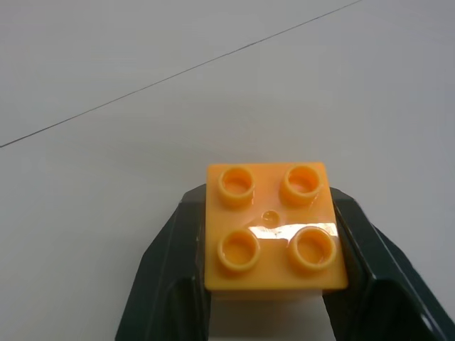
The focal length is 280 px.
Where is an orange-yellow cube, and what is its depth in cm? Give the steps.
Location: (272, 241)
Edge pixels: (205, 231), (336, 229)
Size in pixels = √((336 - 205)² + (231 - 229)²) = 131 px
Actual size ≈ 3.2 cm
Depth = focal length × actual size / size in pixels = 280 × 3.2 / 131 = 6.8 cm
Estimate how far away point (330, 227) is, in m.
0.069
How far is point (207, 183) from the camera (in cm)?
7.8
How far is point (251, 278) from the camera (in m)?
0.065
